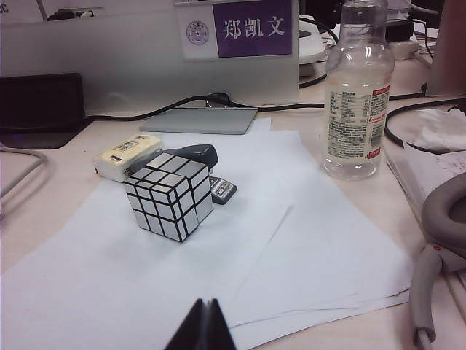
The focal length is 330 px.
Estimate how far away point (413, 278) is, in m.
0.236
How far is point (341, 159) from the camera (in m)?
0.366
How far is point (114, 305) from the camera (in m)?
0.265
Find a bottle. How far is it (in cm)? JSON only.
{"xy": [357, 95], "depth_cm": 32.4}
